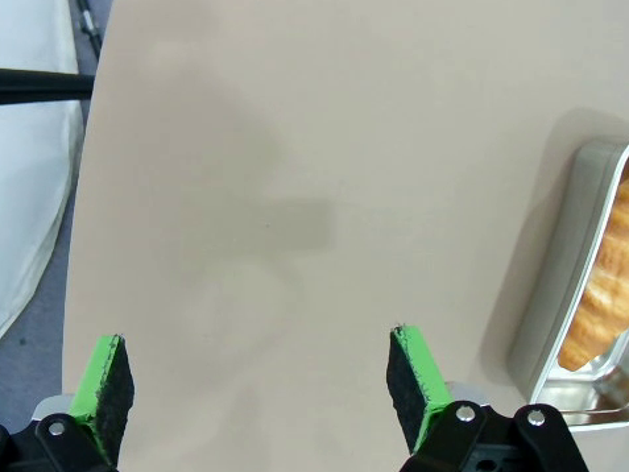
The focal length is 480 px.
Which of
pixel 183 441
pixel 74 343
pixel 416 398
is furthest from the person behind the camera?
pixel 183 441

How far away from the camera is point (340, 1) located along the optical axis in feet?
0.743

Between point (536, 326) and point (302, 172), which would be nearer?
point (302, 172)

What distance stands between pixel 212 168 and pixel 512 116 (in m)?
0.170

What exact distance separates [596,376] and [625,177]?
156 mm

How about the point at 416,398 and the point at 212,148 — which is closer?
the point at 416,398

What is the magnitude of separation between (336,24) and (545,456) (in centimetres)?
21.6

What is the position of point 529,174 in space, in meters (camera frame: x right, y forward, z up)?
(0.128, 0.263, 0.035)

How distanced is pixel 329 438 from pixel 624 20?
13.36 inches

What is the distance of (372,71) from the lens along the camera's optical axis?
0.239 meters

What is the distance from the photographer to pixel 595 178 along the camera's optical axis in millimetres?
233

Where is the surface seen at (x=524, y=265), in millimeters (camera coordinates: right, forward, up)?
(132, 281, -19)

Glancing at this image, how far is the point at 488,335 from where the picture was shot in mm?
293

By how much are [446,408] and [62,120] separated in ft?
3.693

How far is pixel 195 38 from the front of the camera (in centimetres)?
22.5

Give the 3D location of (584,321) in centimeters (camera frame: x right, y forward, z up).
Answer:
(16.6, 25.8, -5.3)

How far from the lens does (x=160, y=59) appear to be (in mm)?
227

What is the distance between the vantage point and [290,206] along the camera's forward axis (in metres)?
0.256

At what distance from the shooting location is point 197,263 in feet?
0.856

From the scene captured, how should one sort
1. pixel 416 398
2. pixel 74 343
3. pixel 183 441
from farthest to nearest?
1. pixel 183 441
2. pixel 74 343
3. pixel 416 398

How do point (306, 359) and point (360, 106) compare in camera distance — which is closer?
point (360, 106)

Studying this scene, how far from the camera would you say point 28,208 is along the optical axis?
3.237ft

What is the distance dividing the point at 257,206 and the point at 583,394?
0.940ft
